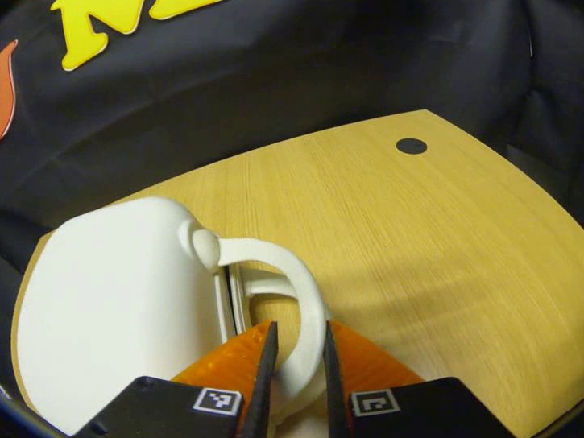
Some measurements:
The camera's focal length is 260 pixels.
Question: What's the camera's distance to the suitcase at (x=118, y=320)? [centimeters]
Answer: About 12.5 centimeters.

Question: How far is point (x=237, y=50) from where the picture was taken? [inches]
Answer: Looks like 12.6 inches.

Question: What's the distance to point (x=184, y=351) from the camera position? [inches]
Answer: 4.7 inches.

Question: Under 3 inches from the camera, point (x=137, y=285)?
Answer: No

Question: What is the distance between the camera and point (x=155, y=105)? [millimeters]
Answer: The depth is 356 millimeters.

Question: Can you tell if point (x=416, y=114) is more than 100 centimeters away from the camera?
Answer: No

